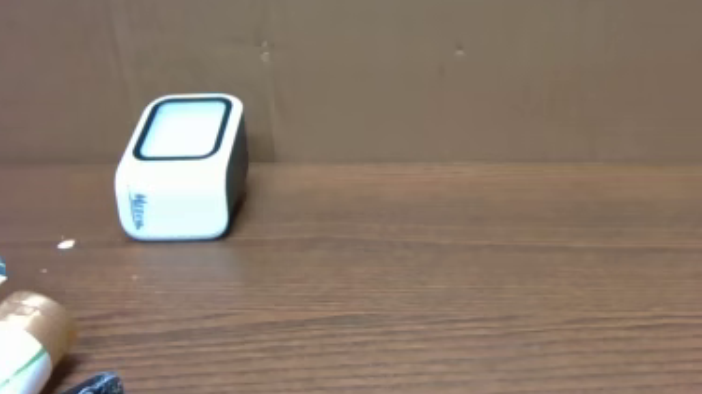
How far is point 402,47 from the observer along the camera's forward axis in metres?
0.595

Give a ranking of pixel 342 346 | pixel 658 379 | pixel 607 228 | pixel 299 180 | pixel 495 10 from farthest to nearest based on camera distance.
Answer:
pixel 299 180 → pixel 495 10 → pixel 607 228 → pixel 342 346 → pixel 658 379

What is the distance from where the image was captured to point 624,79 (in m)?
0.575

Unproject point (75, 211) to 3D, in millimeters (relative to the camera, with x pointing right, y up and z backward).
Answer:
(-253, -14, -591)

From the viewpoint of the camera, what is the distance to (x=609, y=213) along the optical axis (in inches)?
20.18

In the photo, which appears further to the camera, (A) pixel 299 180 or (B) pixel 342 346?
(A) pixel 299 180

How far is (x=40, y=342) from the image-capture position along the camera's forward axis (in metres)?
0.361

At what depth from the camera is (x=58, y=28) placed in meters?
0.638

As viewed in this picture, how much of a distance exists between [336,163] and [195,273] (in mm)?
225

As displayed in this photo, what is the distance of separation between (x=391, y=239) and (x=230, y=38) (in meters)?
0.272

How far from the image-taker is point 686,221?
489 mm

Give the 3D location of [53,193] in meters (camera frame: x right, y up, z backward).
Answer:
(-0.290, 0.004, -0.630)

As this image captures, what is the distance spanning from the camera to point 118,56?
2.109 ft

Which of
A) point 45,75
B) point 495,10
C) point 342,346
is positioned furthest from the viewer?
point 45,75

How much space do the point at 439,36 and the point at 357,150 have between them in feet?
0.487

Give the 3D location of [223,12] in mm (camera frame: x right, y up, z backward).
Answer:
(-123, 181, -606)

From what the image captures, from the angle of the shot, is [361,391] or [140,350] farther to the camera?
[140,350]

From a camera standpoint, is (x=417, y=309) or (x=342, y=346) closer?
(x=342, y=346)

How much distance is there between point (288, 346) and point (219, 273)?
11.0 cm

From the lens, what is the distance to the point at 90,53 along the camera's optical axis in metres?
0.645

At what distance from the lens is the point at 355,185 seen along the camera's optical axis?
0.600 metres

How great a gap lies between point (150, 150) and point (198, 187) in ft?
0.213

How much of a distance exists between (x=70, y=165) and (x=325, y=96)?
294 millimetres
